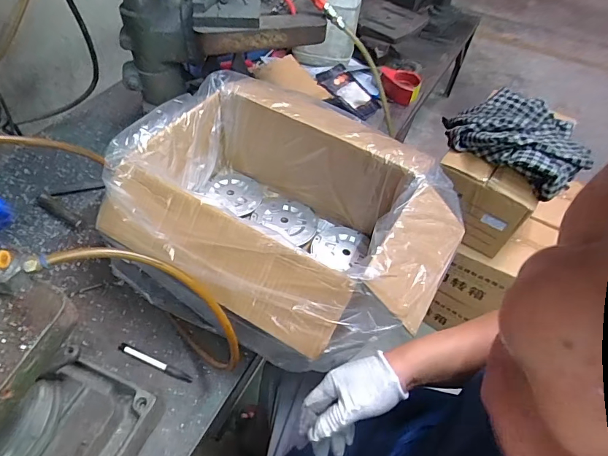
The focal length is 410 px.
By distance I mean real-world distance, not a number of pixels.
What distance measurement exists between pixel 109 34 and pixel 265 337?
3.793 ft

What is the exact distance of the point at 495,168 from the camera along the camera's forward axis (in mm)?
1009

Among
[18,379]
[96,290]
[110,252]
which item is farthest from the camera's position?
[96,290]

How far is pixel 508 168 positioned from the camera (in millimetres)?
997

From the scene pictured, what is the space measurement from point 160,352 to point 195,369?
0.068 m

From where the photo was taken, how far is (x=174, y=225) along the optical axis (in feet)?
2.014

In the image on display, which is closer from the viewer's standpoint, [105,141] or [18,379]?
[18,379]

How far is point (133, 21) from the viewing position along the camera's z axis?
0.801 m

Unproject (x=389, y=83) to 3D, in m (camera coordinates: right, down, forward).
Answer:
(0.235, -0.398, 1.128)

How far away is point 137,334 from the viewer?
70.9 cm

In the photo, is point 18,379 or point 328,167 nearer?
point 18,379

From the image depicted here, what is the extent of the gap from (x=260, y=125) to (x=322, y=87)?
325mm

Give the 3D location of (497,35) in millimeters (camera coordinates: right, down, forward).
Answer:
(1131, -1127, 2404)

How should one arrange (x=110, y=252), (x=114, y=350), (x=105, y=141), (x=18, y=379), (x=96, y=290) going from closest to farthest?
1. (x=18, y=379)
2. (x=110, y=252)
3. (x=114, y=350)
4. (x=96, y=290)
5. (x=105, y=141)

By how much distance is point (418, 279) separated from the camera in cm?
60.0

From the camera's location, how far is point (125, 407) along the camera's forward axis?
1.988 ft

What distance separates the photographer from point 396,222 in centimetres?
61.4

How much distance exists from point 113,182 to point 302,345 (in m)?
0.393

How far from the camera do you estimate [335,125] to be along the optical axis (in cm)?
76.9

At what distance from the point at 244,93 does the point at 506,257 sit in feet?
2.647

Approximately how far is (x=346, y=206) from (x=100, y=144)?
0.648 meters

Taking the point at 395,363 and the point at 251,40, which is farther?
the point at 251,40

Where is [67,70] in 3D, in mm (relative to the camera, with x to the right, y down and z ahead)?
(-712, -475, 1217)
